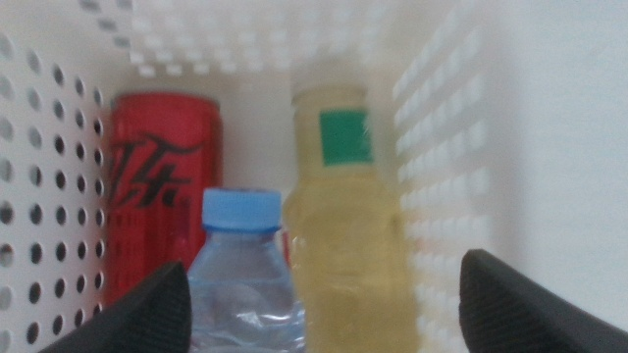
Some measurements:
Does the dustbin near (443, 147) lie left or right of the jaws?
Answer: Right.
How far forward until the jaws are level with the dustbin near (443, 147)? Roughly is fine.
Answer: Roughly 10 cm.
